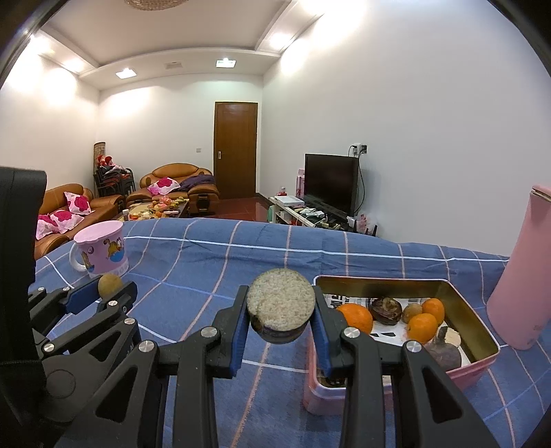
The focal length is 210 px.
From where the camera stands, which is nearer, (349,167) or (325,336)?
(325,336)

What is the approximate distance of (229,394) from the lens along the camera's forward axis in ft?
0.464

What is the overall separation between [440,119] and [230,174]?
12.954ft

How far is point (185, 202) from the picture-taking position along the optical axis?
87.35 inches

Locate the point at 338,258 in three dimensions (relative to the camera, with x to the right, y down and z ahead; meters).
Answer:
(0.088, 0.030, 0.301)

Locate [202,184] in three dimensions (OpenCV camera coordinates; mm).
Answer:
(-1248, -876, 3274)

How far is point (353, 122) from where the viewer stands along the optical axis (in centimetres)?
152.6

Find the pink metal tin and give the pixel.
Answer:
(476, 322)

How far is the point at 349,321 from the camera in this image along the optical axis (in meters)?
0.191

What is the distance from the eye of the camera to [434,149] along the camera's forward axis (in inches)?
35.29

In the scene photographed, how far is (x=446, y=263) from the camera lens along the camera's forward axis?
0.266 meters

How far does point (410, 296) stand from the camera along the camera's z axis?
24.7cm

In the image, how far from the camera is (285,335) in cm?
9.2

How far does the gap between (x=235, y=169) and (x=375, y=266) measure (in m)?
4.297

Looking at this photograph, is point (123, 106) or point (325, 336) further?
point (123, 106)

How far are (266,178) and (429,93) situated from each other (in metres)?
3.434

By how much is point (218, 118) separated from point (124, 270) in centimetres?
427.9
